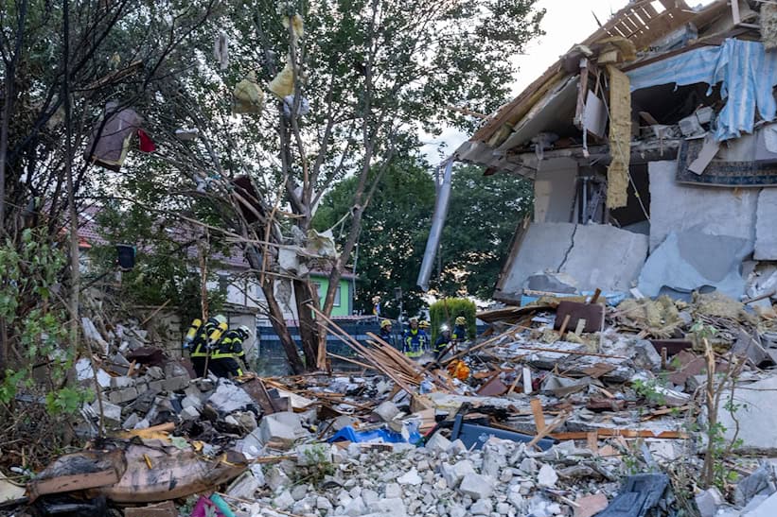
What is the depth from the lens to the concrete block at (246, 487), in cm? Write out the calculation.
Edge pixels: (230, 497), (254, 475)
True span across the line of sight ≈ 22.0 cm
Span in the image = √((254 - 230)² + (497 - 475)²) = 33 px
Focal length ≈ 750 px
Depth = focal length × true span / span in the image = 750 × 22.0 / 33 = 500.0 cm
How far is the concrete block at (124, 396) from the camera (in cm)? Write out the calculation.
Edge pixels: (107, 398), (137, 392)
True span across the line of sight ≈ 33.0 cm
Span in the image = √((137 - 107)² + (398 - 392)²) = 31 px
Depth = focal length × true span / span in the image = 750 × 33.0 / 31 = 798.4 cm
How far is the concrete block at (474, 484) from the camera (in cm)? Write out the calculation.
Edge pixels: (458, 486), (493, 486)
True span across the line of sight ≈ 23.0 cm
Span in the image = 493 - 458 = 35 px
Depth = focal length × true span / span in the image = 750 × 23.0 / 35 = 492.9 cm
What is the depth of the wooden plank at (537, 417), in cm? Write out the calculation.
Edge pixels: (534, 397), (542, 430)
True span across the line of sight ≈ 31.3 cm
Span in the image = √((542 - 534)² + (430 - 397)²) = 34 px
Depth = focal length × true span / span in the image = 750 × 31.3 / 34 = 690.4 cm
